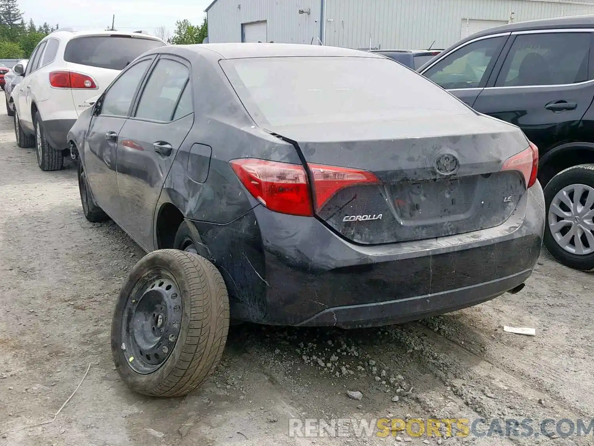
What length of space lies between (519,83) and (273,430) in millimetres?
3570

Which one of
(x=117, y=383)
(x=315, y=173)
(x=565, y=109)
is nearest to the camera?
(x=315, y=173)

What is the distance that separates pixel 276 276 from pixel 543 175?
308cm

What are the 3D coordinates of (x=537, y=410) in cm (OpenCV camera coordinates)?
(109, 85, 271)

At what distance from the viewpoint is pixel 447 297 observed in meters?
2.72

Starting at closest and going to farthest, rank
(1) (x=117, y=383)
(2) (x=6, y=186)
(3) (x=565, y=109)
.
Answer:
(1) (x=117, y=383), (3) (x=565, y=109), (2) (x=6, y=186)

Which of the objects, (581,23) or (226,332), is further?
(581,23)

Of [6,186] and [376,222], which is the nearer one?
[376,222]

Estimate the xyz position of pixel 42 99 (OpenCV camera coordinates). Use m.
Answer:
(-3.29, -1.60, 7.70)

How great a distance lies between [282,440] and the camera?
2518mm

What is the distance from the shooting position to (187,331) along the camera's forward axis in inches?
102

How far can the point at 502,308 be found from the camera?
3841 millimetres

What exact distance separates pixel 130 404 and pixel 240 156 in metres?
1.26

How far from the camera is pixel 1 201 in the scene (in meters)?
6.48

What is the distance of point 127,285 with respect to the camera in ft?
9.94

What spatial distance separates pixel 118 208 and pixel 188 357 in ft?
6.38

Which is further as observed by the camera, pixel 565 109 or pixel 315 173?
pixel 565 109

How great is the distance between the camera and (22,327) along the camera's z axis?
355 centimetres

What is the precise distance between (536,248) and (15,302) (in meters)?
3.18

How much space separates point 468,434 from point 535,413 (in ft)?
1.22

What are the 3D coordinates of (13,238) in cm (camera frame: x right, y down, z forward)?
(-248, 13, 522)

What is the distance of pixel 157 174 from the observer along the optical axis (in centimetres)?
328

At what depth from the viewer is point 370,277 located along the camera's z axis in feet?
8.35
